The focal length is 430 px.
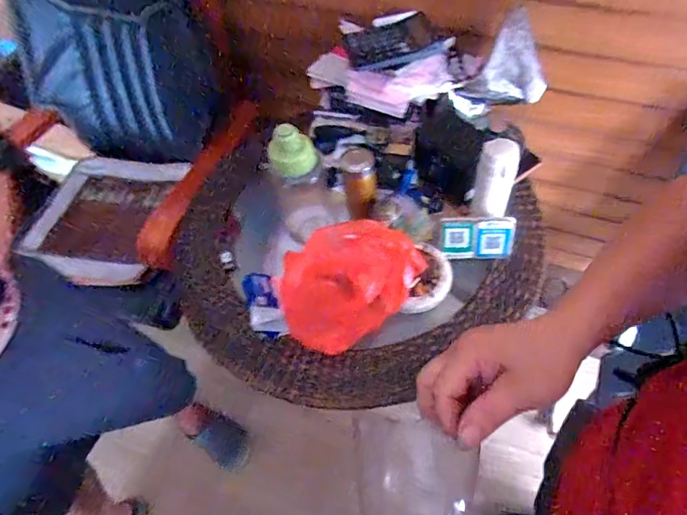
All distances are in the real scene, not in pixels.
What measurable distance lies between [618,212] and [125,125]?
155.7 cm

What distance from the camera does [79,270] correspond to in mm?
1219

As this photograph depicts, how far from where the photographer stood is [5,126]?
6.109 feet

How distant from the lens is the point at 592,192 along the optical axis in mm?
1258

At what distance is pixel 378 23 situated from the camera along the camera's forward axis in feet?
3.42

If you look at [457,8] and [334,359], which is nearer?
[334,359]

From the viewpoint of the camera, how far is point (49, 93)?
4.432 feet

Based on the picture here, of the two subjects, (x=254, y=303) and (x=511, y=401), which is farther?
(x=254, y=303)

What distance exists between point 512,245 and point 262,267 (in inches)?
20.39

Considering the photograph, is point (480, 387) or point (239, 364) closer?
point (480, 387)

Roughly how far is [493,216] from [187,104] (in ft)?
3.09

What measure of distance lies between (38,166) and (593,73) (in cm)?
201.5

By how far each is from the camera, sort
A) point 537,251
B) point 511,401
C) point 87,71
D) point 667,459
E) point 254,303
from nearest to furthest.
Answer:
point 511,401, point 667,459, point 254,303, point 537,251, point 87,71

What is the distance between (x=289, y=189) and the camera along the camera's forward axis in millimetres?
884

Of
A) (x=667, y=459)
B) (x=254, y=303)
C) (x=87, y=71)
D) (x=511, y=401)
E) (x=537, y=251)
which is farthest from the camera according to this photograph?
(x=87, y=71)

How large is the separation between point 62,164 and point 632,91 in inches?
80.21

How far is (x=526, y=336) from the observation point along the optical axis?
12.52 inches

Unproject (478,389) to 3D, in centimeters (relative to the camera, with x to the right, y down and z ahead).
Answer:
(9.6, 9.4, 30.2)

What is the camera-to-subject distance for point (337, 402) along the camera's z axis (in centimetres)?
76.7

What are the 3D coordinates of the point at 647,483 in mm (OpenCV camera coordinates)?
(339, 253, 452)

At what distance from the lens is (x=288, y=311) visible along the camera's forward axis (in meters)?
0.76

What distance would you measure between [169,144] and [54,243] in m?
0.44

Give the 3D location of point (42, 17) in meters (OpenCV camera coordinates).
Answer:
(-0.761, -0.612, 1.191)
